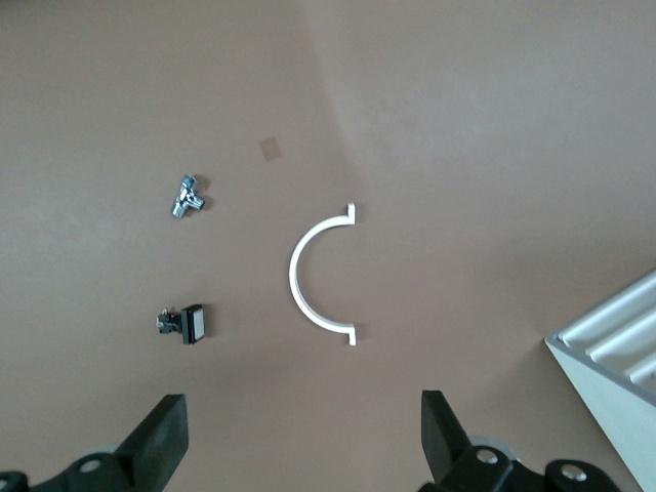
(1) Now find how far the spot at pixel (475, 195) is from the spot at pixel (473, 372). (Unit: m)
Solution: The distance is about 0.262 m.
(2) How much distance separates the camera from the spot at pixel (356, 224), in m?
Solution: The camera is 0.566 m from the spot at pixel (356, 224).
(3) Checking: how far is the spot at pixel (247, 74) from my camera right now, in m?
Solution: I'd say 0.543 m.
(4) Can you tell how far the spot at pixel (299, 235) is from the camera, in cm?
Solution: Close to 56.7 cm.
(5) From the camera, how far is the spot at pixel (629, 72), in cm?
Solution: Looks like 54.7 cm.
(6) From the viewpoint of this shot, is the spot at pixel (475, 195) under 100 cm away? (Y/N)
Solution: Y
